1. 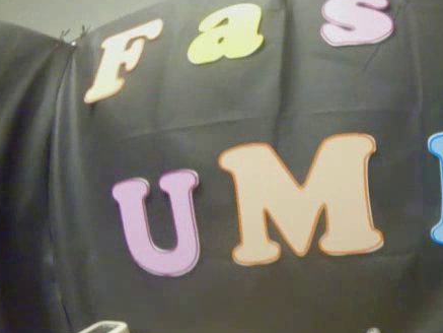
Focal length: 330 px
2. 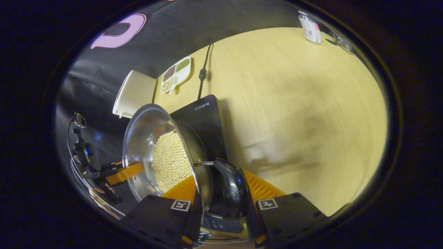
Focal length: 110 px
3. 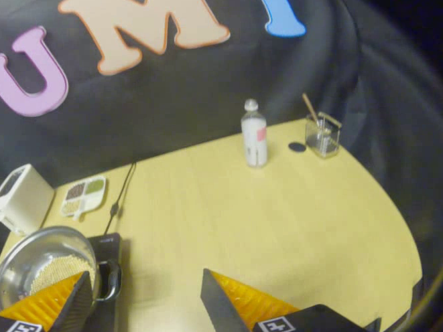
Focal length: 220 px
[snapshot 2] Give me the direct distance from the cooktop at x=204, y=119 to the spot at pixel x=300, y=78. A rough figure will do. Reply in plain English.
Somewhere around 0.23 m.
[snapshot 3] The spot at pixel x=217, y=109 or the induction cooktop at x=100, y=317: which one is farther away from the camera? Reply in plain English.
I'd go with the spot at pixel x=217, y=109.
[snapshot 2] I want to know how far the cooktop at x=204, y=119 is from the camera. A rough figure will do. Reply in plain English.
Looks like 0.20 m.
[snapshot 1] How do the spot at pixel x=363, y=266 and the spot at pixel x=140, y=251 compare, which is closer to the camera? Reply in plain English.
The spot at pixel x=363, y=266 is nearer.
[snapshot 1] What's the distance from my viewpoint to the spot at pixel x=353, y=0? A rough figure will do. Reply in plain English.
0.78 m, roughly.
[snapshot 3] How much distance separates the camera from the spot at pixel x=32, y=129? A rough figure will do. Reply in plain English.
0.47 m or so.
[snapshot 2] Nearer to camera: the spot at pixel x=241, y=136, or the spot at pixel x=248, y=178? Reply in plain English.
The spot at pixel x=248, y=178 is in front.
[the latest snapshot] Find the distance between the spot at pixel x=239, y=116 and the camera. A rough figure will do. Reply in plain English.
Maybe 0.68 m.
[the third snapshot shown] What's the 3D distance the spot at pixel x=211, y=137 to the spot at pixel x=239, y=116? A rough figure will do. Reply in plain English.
0.13 m or so.
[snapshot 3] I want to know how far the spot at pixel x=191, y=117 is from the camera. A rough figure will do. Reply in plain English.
Maybe 0.64 m.
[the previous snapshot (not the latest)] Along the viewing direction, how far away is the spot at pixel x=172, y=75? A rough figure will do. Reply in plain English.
It's roughly 0.37 m from the lens.
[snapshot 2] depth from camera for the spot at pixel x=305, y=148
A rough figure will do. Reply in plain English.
Its depth is about 0.16 m.
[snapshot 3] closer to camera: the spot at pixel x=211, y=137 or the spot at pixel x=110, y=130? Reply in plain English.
It looks like the spot at pixel x=110, y=130 is nearer.
